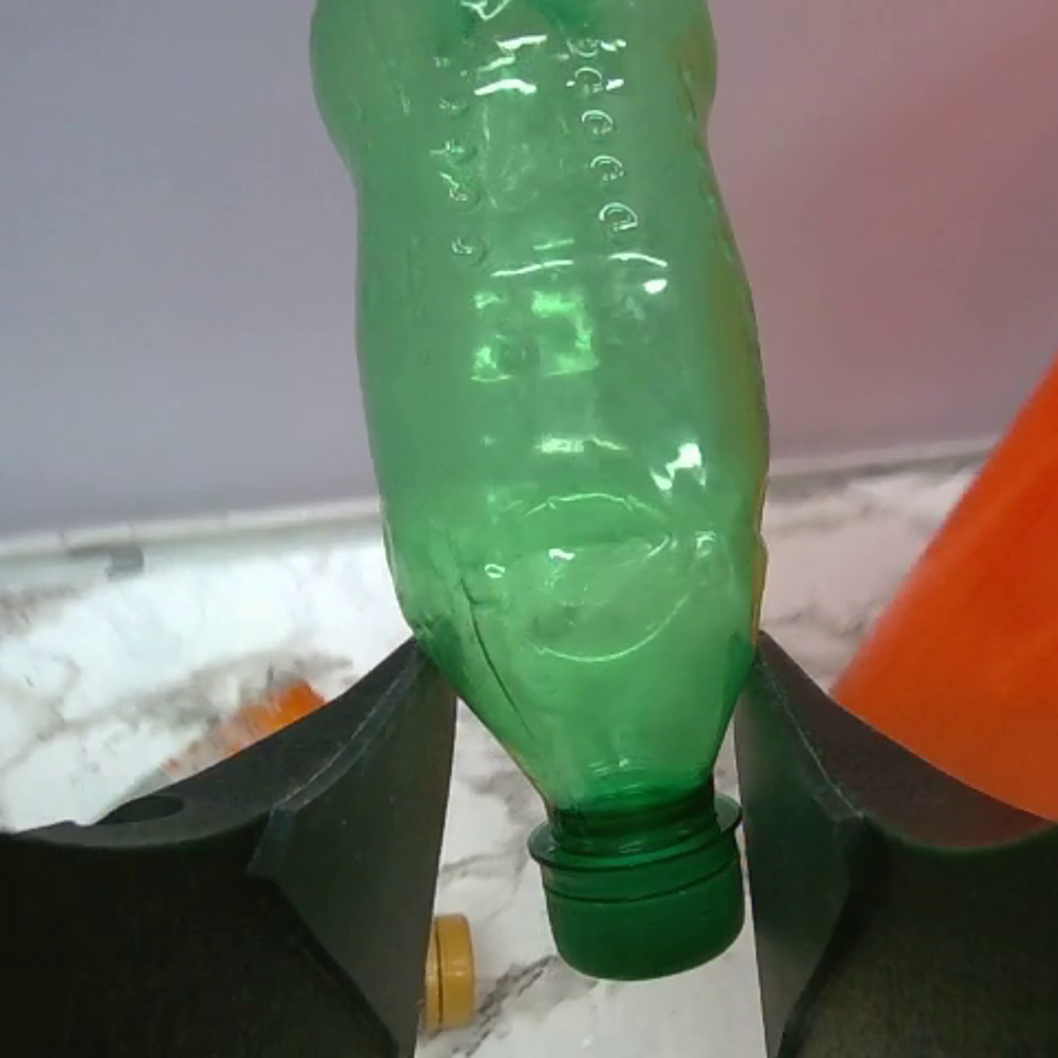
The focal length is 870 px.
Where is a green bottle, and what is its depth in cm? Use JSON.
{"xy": [563, 358], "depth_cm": 10.4}
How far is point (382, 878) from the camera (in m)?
0.08
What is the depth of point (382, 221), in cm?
11.0
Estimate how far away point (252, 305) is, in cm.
38.0
